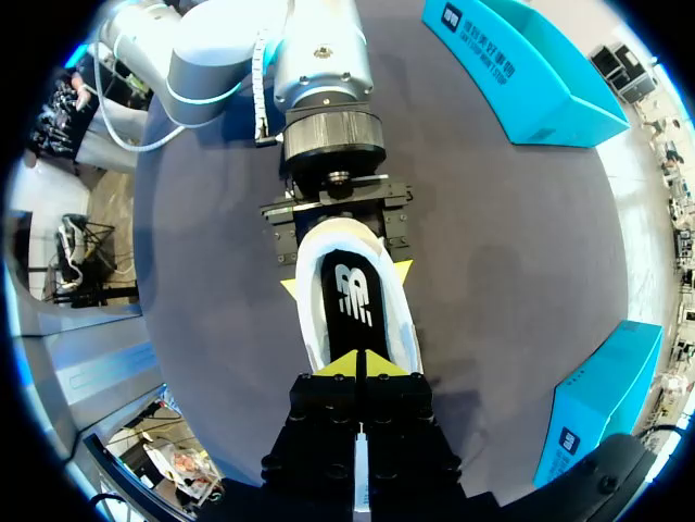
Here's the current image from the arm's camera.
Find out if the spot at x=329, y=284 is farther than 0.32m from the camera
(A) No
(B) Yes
(A) No
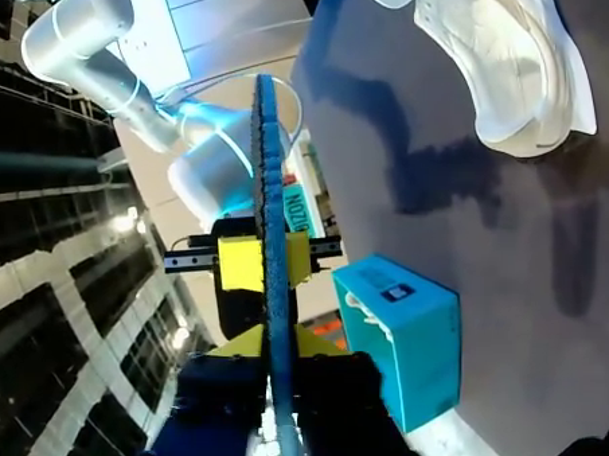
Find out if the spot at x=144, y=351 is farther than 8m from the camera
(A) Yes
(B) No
(B) No
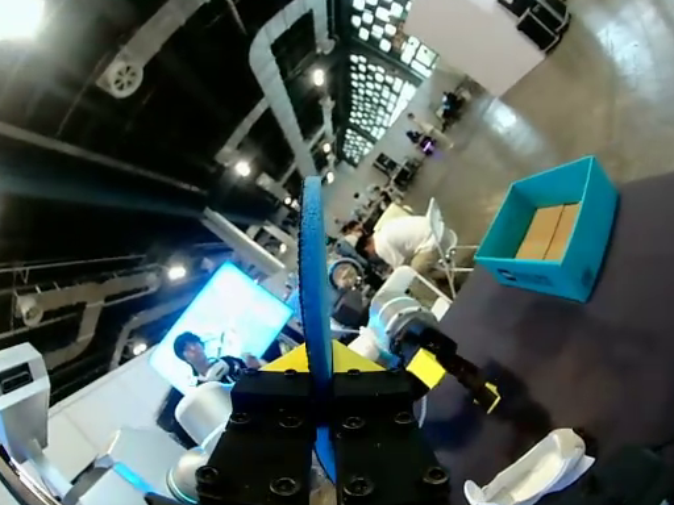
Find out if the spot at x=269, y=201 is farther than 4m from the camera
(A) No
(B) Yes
(B) Yes
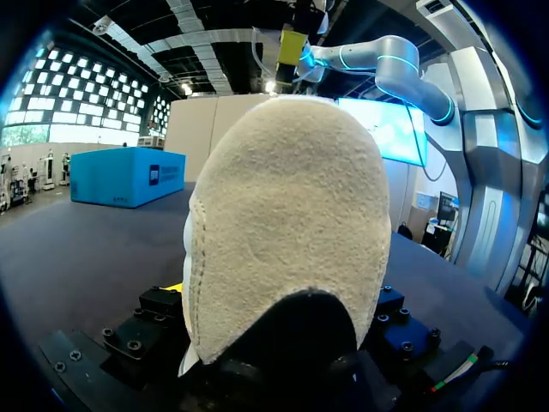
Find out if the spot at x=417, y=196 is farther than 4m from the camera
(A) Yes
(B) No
(B) No
